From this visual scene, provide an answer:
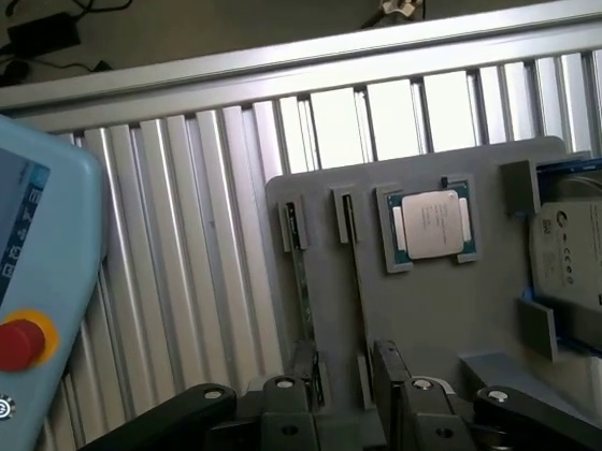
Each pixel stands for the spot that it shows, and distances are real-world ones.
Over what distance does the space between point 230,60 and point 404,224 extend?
16.5cm

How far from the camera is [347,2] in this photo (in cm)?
112.3

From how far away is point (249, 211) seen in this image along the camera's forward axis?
30.3cm

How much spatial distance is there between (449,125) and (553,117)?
0.073 metres

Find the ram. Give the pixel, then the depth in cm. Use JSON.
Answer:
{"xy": [354, 280], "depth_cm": 29.4}

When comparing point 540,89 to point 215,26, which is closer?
point 540,89

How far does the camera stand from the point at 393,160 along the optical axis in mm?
291

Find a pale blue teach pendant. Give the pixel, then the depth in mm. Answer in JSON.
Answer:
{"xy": [20, 237], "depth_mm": 269}

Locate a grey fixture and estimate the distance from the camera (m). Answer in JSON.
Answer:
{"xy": [449, 323], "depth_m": 0.292}

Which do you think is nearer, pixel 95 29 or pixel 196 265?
pixel 196 265

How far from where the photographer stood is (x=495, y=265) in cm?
29.0

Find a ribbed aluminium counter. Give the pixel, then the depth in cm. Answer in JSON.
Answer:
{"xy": [212, 237], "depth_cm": 30.7}

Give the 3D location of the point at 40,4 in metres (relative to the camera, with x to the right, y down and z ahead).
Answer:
(-0.708, -0.601, 1.159)

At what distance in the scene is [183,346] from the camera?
1.001 ft

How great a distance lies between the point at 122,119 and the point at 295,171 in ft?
0.421

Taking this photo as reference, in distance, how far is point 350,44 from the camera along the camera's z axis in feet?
0.967

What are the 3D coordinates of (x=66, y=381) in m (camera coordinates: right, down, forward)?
(-0.174, 0.116, 0.312)

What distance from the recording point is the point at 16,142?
26.4 centimetres

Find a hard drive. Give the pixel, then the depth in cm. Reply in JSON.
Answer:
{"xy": [600, 260], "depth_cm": 21.5}

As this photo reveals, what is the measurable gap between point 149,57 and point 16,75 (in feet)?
1.214

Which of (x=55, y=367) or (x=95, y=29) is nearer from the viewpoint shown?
(x=55, y=367)

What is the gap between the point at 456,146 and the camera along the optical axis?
0.295 meters

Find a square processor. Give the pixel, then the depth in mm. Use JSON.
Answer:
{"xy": [433, 223], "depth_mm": 276}
